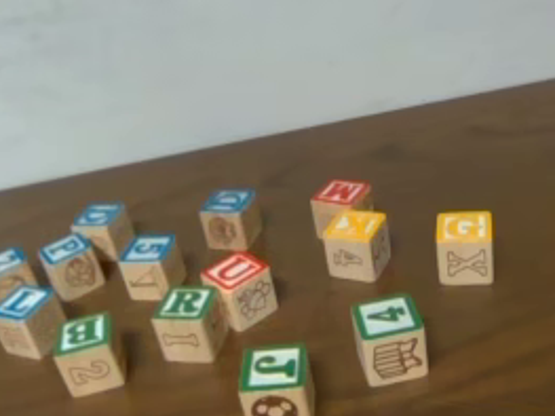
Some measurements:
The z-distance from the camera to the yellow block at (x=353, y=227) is 40.6 cm.
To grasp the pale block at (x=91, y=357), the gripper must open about 3.3 cm.
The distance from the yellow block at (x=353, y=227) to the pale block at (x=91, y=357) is 16.5 cm.
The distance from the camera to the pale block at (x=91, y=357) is 35.9 cm.
